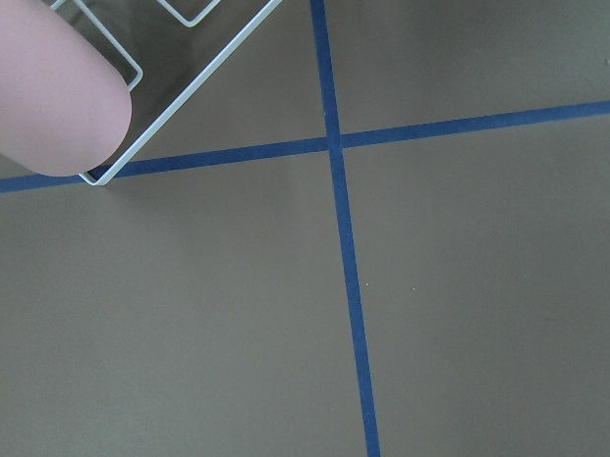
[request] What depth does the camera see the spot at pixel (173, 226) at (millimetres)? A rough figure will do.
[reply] ~333 mm
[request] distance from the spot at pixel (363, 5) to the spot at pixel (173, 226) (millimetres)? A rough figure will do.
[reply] ~209 mm
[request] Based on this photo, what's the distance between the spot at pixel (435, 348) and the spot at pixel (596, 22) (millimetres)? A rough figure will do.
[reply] ~266 mm
